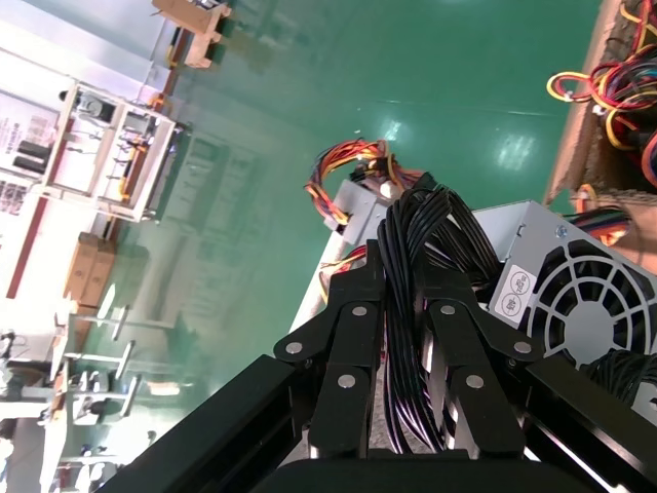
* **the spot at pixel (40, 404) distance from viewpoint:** 4.74 m
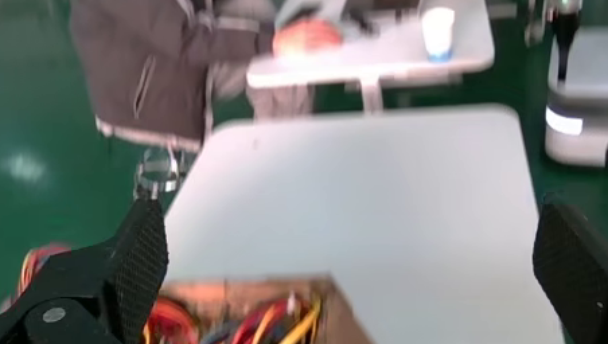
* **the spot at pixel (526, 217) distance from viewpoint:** 0.78 m
